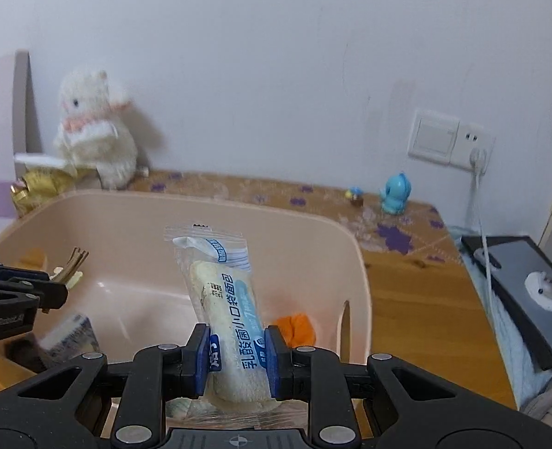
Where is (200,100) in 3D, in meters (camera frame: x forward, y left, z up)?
(0.596, 0.133, 0.229)

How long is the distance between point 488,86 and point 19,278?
713 mm

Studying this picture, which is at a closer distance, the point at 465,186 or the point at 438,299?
the point at 438,299

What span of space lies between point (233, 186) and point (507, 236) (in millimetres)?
581

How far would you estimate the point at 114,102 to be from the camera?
0.52 meters

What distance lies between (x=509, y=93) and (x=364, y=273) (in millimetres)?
553

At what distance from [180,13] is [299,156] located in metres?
0.34

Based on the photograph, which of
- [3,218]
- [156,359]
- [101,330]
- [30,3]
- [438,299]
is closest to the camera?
[156,359]

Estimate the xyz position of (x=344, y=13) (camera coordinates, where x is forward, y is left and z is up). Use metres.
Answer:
(0.494, -0.122, 0.354)

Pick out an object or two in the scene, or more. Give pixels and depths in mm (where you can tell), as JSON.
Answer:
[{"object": "wrapped bread snack", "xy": [223, 299], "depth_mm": 147}, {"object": "white stand", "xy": [536, 291]}]

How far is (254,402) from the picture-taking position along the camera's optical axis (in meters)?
0.12

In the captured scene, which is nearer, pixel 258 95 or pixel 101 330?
pixel 101 330

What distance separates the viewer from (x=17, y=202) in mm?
458

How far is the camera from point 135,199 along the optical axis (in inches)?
12.32

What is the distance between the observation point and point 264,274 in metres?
0.33

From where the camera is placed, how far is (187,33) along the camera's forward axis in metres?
0.53

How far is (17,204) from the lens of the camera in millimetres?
460

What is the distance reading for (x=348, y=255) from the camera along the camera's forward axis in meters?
0.28
